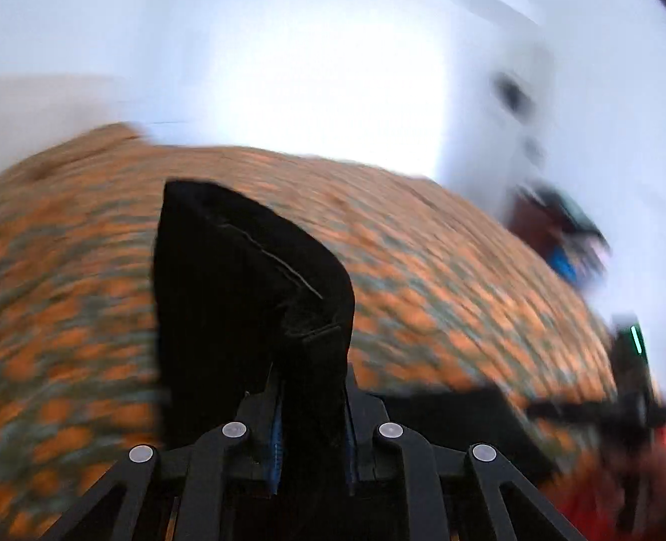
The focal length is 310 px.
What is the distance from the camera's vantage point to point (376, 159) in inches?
89.44

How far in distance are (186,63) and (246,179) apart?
103.5 centimetres

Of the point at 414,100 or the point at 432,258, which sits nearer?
the point at 432,258

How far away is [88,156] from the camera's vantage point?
0.814m

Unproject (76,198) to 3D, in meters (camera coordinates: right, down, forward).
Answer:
(-0.724, -0.225, 0.640)

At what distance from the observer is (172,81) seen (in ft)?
4.519

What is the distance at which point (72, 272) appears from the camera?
437 millimetres

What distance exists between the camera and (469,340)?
18.51 inches

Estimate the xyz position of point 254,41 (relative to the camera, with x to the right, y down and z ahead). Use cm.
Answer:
(-43.6, -140.3, 145.5)

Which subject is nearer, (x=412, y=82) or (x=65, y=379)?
(x=65, y=379)

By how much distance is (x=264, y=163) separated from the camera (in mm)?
1414

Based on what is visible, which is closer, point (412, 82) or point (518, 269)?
point (518, 269)

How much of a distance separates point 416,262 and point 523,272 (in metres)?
0.371

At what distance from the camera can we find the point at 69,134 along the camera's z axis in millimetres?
783

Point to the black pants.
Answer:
[244, 300]

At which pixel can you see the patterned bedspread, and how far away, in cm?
(438, 280), 64.1 cm

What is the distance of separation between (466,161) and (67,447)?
3.138m

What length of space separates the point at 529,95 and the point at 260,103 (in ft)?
7.697

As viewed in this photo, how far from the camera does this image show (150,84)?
1320 mm
